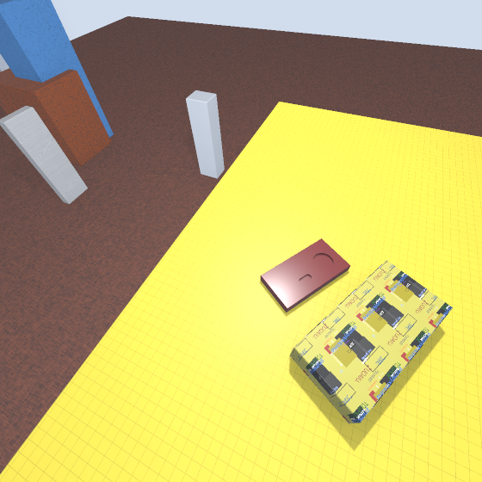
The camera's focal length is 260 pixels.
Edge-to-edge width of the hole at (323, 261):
1.1 inches
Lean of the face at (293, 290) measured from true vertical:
90°
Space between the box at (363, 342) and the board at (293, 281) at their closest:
1.1 inches
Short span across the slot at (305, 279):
0.4 inches
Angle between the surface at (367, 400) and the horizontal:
0°
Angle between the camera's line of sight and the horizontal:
53°
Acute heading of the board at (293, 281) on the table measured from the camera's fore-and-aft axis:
60°
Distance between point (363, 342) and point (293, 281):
4.2 inches
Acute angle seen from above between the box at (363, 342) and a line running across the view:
39°
